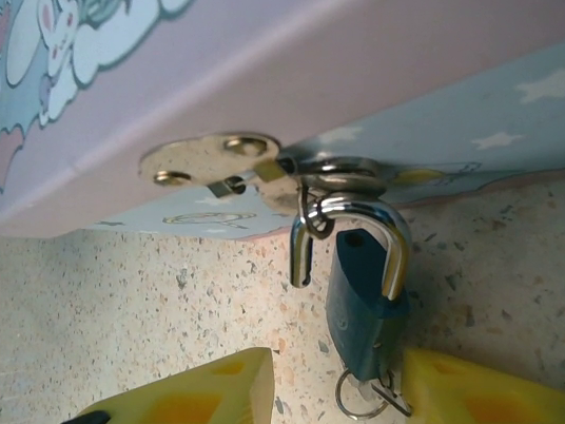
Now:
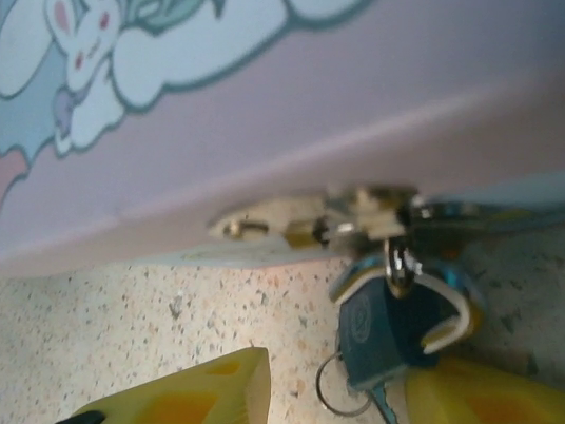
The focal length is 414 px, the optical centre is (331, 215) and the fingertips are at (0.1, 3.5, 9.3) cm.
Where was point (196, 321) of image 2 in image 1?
[198, 290]
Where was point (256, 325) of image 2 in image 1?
[246, 291]
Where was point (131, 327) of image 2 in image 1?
[145, 298]
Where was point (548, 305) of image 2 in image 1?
[485, 263]
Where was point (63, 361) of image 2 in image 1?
[91, 330]
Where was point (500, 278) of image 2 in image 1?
[446, 241]
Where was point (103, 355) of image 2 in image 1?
[123, 324]
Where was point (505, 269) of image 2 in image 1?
[450, 232]
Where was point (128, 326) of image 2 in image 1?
[143, 297]
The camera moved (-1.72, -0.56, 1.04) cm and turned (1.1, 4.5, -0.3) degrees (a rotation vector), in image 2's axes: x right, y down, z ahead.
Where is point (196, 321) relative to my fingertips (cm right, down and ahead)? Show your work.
Same point in image 1: (198, 290)
Lens distortion: small
Corrected for the turn = (198, 290) rotated by (-1.1, -4.5, 0.3) degrees = (160, 300)
Parallax in x = 160 - 196 = -36 px
Pixels from centre = 160 - 331 = -171 px
Depth = (focal length * move right - pixels from centre * move ahead) / parallax = (414 * (-1.72) - (-171) * 1.04) / (-36) = (-712.08 - (-177.84)) / (-36) = -534.24 / (-36) = 14.8 cm
Right of the camera = (x - centre x) * depth / focal length = (196 - 331) * 14.8 / 414 = -4.8 cm
Down from the camera = (y - centre y) * depth / focal length = (321 - 215) * 14.8 / 414 = 3.8 cm
Offset = (right, down, depth) - fingertips = (-4.8, 3.8, 14.8) - (0.1, 3.5, 9.3) = (-4.9, 0.3, 5.5) cm
Between the fingers? no
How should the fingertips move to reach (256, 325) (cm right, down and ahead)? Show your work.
Same point in image 1: (246, 291)
Lens distortion: small
Corrected for the turn = (246, 291) rotated by (-1.1, -4.5, 0.3) degrees = (211, 300)
Parallax in x = 211 - 256 = -45 px
Pixels from centre = 211 - 331 = -120 px
Depth = (focal length * move right - pixels from centre * move ahead) / parallax = (414 * (-1.72) - (-120) * 1.04) / (-45) = (-712.08 - (-124.8)) / (-45) = -587.28 / (-45) = 13.1 cm
Right of the camera = (x - centre x) * depth / focal length = (256 - 331) * 13.1 / 414 = -2.4 cm
Down from the camera = (y - centre y) * depth / focal length = (325 - 215) * 13.1 / 414 = 3.5 cm
Offset = (right, down, depth) - fingertips = (-2.4, 3.5, 13.1) - (0.1, 3.5, 9.3) = (-2.5, 0.0, 3.8) cm
Between the fingers? no
